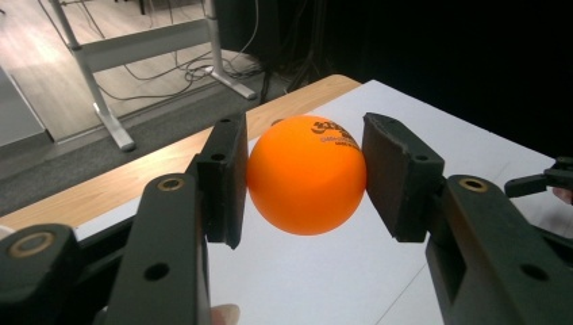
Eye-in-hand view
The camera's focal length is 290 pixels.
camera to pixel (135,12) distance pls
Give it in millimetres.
3316 millimetres
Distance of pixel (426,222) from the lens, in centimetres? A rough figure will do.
9 centimetres
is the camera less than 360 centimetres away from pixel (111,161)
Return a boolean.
true
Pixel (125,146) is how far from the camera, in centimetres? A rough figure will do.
150 centimetres
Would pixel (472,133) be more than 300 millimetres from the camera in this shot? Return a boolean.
true
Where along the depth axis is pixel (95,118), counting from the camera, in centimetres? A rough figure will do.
174 centimetres
